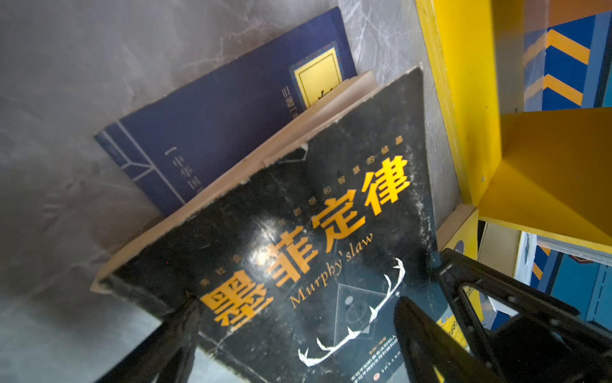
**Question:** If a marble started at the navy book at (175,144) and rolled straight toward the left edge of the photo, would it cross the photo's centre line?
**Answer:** No

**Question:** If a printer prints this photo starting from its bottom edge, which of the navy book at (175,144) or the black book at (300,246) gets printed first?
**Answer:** The black book

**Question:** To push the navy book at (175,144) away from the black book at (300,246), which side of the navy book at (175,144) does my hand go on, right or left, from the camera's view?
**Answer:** Right

